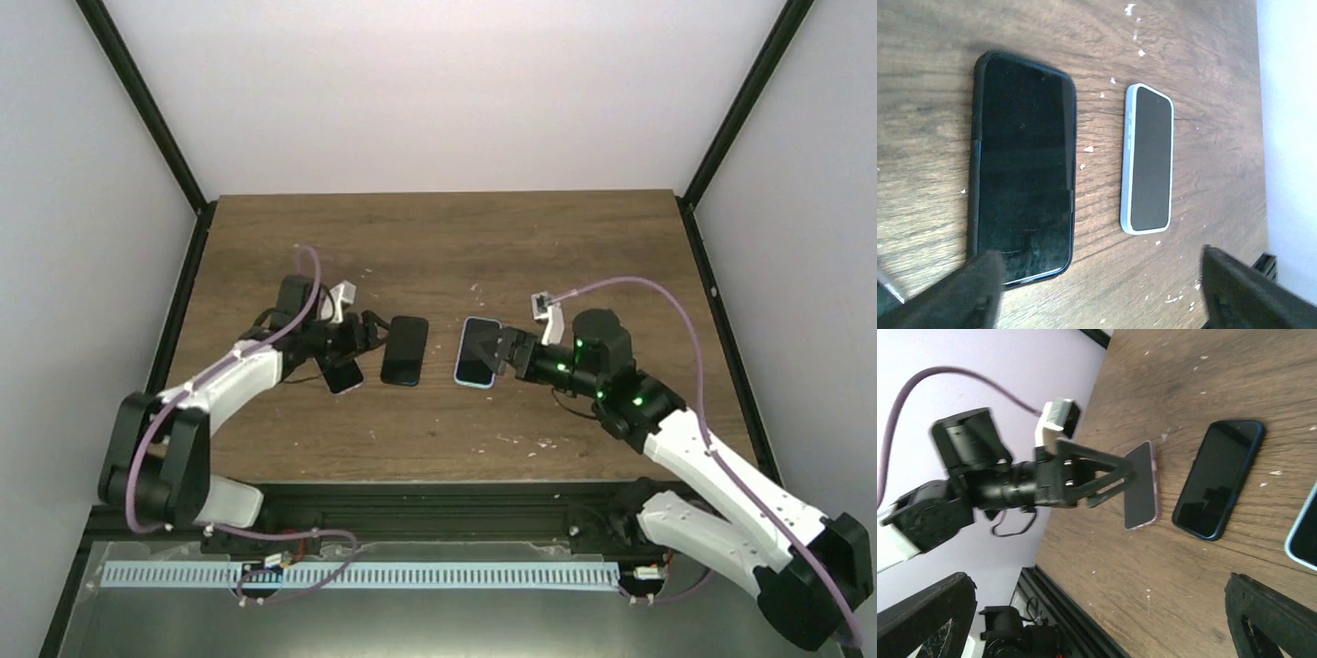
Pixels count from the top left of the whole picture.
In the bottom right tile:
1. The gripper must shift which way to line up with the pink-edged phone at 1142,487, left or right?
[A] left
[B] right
B
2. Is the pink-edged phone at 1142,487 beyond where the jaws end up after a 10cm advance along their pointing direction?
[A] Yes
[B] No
A
